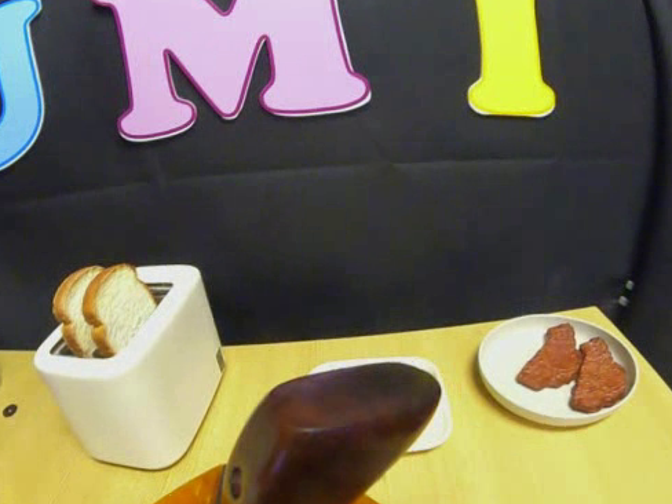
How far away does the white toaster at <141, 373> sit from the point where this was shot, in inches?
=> 13 inches
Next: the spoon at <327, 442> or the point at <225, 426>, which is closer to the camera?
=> the spoon at <327, 442>
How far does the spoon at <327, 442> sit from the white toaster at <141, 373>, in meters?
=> 0.33 meters
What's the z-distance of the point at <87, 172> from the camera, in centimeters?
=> 55 centimeters
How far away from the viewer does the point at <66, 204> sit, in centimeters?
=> 56 centimeters
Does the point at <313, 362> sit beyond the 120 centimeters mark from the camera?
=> no
